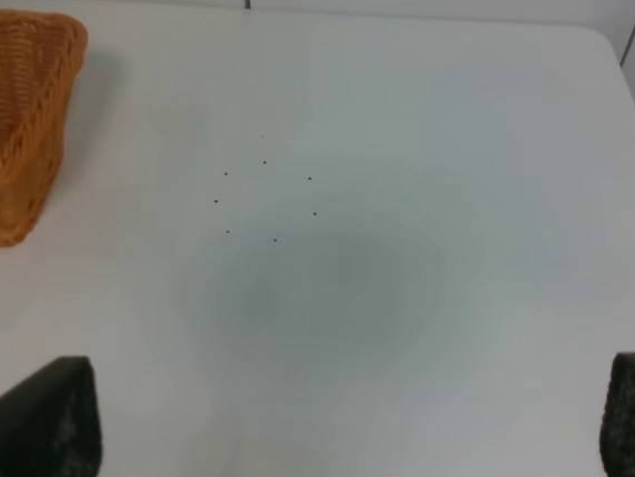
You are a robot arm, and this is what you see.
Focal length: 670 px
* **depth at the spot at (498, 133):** 57.2 centimetres.
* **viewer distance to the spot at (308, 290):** 46.3 centimetres.
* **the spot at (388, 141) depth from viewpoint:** 56.3 centimetres.
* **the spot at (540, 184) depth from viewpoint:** 53.3 centimetres.
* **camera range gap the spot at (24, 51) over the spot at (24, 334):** 9.2 centimetres.
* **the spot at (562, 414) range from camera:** 40.5 centimetres.
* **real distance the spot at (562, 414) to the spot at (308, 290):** 17.7 centimetres.
